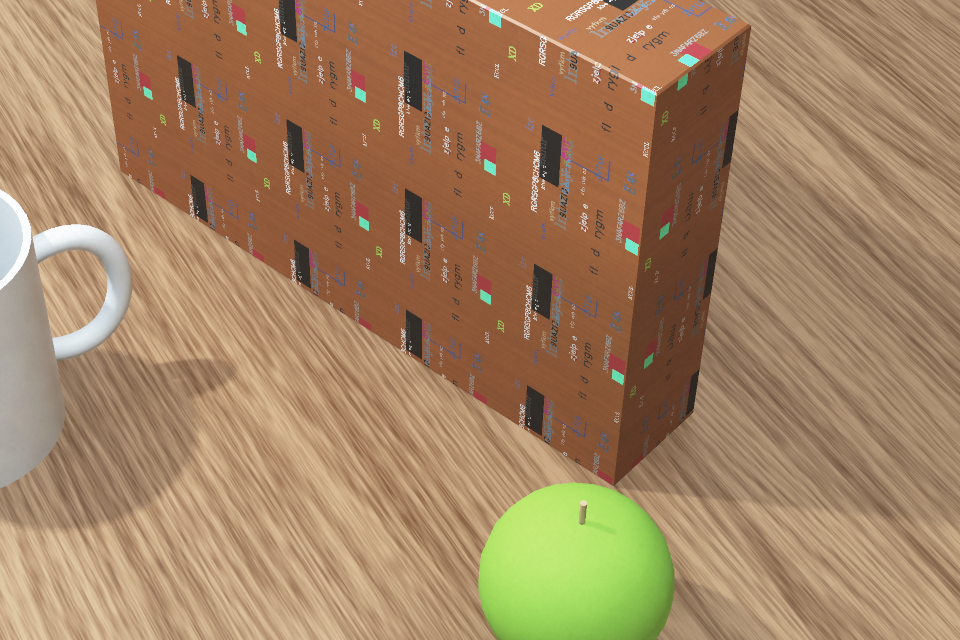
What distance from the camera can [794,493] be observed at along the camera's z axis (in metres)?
0.73

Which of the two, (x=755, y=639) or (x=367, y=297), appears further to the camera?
(x=367, y=297)

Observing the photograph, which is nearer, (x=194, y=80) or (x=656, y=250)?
(x=656, y=250)

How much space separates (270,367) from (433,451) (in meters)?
0.08

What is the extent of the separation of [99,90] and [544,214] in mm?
332

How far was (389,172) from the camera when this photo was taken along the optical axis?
72.0cm

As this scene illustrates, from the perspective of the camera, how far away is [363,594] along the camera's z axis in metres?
0.69

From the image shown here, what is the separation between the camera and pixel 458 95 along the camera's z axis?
0.67m

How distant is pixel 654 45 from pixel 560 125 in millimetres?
45

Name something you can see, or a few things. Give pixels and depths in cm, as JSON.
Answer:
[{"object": "box", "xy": [462, 182], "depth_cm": 69.2}]

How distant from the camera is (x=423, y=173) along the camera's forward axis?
0.71 metres

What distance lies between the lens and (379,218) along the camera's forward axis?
2.435 feet

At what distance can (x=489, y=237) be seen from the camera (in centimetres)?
69.9

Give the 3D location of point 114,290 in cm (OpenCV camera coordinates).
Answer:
(-14.7, -1.2, 73.8)

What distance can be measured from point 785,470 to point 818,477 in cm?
1.3

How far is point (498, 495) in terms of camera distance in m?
0.73

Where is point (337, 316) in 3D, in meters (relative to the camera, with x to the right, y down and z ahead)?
(-0.062, -0.002, 0.799)

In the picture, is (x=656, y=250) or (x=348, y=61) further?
(x=348, y=61)
